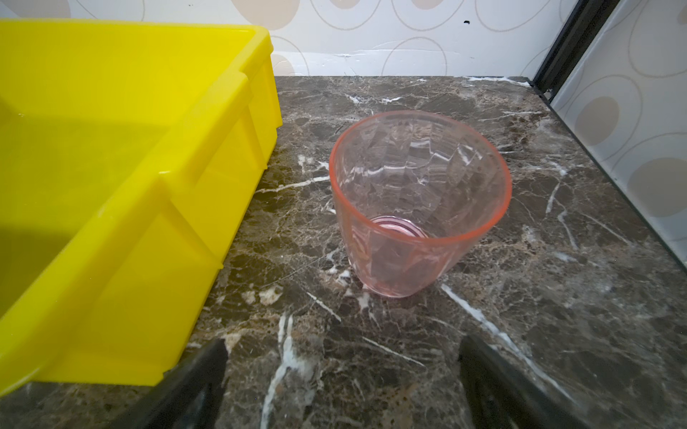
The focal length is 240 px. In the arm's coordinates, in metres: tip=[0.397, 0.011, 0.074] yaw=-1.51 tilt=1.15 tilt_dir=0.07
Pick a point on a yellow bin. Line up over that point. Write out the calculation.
Yellow bin: pixel (141, 117)
Spot straight below the gripper: (343, 374)
Error right in the picture ≈ -0.225 m
Error up in the picture ≈ 0.231 m
Picture right, in the arm's axes = (cos(yaw), sin(yaw)) = (cos(-1.51), sin(-1.51)) = (0.061, -0.998)
Picture up, in the arm's axes = (-sin(yaw), cos(yaw)) = (0.998, 0.061)
Move = error right × picture right + error up × picture up = -0.225 × (0.061, -0.998) + 0.231 × (0.998, 0.061) = (0.217, 0.239) m
Goal = tip + move = (0.397, 0.011) + (0.217, 0.239) = (0.614, 0.250) m
Distance to move = √(0.217² + 0.239²) = 0.323 m
Lined up already (within 0.02 m)? 0.323 ≥ 0.02, so no
